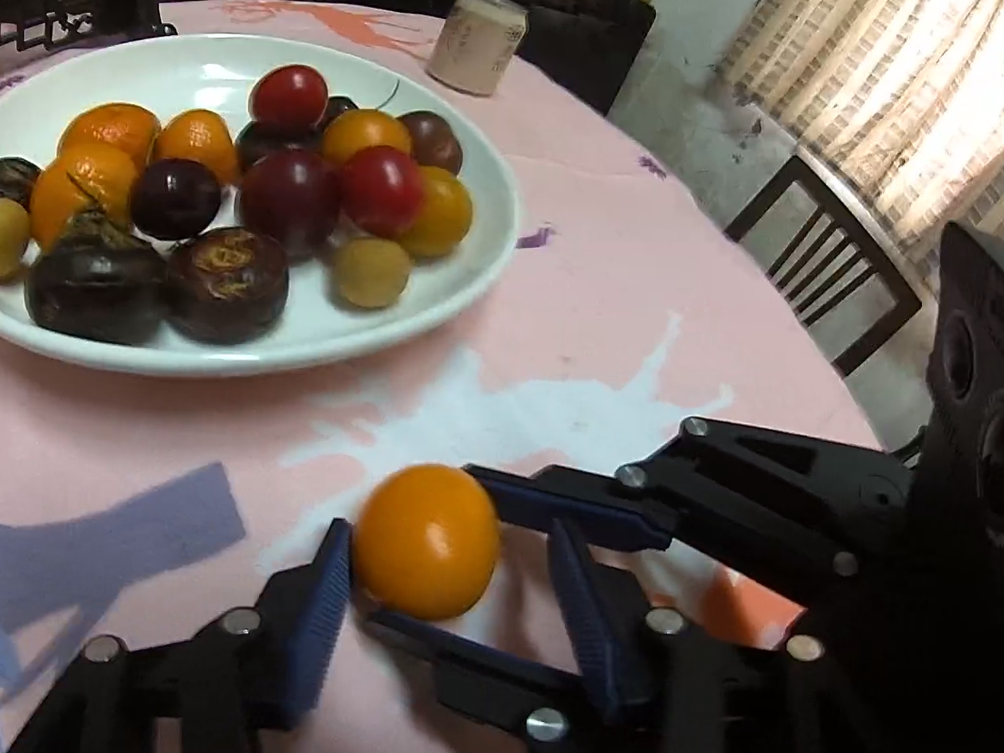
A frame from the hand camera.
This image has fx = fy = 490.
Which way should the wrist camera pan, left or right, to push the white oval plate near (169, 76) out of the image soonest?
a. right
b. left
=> a.
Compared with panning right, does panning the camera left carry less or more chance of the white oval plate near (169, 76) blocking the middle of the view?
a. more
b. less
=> a.
